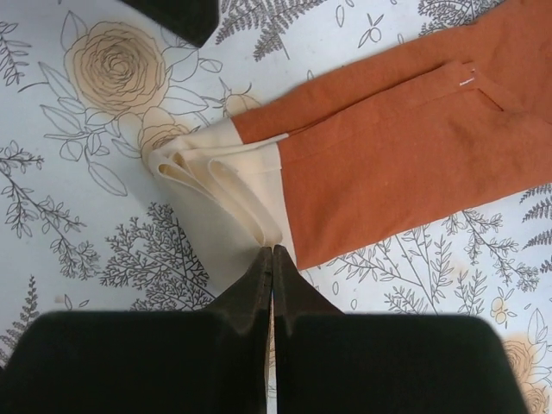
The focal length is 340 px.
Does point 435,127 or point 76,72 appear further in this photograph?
point 435,127

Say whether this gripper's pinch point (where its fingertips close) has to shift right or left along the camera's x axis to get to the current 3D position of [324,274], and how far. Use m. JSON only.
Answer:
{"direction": "right", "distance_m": 0.028}

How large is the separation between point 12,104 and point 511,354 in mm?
315

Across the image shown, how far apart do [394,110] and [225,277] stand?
11.5 cm

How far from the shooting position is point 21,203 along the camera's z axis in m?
0.146

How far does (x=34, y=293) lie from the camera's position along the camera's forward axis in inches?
5.99

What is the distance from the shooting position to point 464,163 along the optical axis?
0.582 ft

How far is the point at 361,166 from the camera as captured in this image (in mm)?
167

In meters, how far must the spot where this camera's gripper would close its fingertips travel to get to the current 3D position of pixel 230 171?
0.041

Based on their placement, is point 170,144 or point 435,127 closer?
point 170,144

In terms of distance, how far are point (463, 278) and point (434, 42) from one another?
5.36 inches

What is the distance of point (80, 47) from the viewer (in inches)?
5.63

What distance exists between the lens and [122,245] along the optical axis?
158 millimetres

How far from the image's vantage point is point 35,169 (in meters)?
0.146

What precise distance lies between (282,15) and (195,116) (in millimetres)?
64

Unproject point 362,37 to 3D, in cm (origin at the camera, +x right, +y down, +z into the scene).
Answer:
(4.4, -8.8, 17.1)

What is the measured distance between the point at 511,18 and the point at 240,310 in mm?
207

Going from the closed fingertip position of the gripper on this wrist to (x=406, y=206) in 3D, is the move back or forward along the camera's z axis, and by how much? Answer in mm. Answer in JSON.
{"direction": "forward", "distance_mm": 24}

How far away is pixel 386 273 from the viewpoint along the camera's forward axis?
193 millimetres

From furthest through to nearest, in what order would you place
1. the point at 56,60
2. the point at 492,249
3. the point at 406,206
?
the point at 492,249, the point at 406,206, the point at 56,60

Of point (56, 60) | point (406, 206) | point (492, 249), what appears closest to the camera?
point (56, 60)

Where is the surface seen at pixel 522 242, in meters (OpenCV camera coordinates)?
(0.157, 0.020, 0.213)

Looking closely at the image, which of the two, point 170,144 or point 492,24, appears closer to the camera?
point 170,144

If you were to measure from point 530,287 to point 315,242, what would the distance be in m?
0.162

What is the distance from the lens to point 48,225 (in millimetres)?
150

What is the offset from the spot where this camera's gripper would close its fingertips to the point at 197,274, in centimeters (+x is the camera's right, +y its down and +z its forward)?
(-3.8, 1.3, 1.9)

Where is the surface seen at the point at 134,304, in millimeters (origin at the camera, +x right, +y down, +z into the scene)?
(-68, 45, 163)
